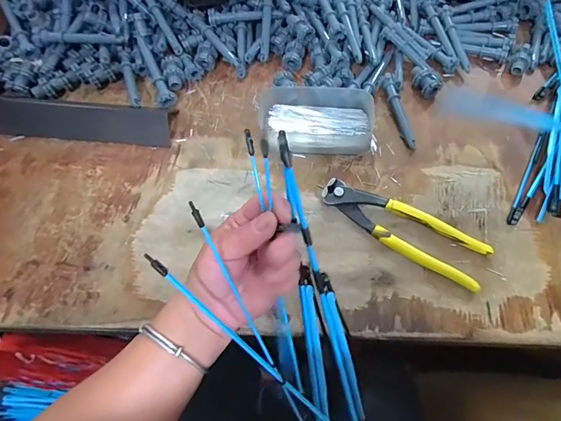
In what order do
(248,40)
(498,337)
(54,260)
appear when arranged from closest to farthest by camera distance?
(498,337), (54,260), (248,40)

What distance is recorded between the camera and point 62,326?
36.7 cm

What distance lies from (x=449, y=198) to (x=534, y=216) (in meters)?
0.083

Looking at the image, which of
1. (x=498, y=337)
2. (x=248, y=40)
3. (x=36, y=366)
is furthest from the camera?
(x=36, y=366)

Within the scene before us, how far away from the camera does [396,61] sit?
45.4 centimetres

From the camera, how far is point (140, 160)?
1.401 ft

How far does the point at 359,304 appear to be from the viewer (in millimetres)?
347

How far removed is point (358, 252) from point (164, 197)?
0.659 feet

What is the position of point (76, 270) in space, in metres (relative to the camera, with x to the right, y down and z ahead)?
(-0.183, 0.053, 0.388)

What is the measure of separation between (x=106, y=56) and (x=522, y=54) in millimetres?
492

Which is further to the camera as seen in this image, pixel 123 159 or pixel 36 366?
pixel 36 366

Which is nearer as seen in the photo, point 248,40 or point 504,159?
point 504,159

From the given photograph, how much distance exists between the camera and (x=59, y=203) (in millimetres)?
418

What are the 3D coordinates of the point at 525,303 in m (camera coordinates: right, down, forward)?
(0.220, 0.083, 0.333)

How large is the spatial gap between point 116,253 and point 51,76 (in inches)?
9.18

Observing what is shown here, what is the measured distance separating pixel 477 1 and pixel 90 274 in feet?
1.865

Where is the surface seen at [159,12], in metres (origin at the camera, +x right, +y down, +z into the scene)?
(-0.146, -0.243, 0.480)

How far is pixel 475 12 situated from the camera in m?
0.479

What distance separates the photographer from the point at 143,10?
482mm

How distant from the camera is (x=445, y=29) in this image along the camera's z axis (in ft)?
1.495

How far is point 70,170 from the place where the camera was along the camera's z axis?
0.434 m

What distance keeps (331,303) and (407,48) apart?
316mm

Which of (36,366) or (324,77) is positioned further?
(36,366)
